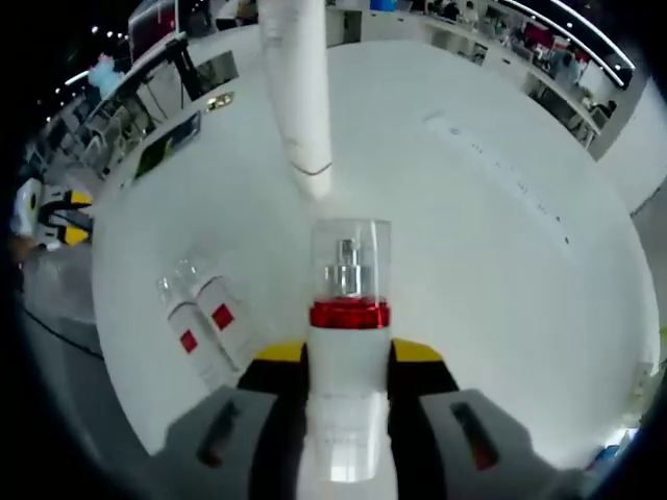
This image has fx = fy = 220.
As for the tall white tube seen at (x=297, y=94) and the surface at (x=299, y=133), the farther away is the surface at (x=299, y=133).
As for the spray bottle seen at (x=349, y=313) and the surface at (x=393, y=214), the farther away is the surface at (x=393, y=214).
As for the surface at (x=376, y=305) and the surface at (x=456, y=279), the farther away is the surface at (x=456, y=279).
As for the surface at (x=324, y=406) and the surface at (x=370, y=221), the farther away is the surface at (x=370, y=221).
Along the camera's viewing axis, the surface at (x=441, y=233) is 0.188 meters out.
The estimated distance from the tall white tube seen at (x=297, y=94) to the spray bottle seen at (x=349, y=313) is 0.126 meters.
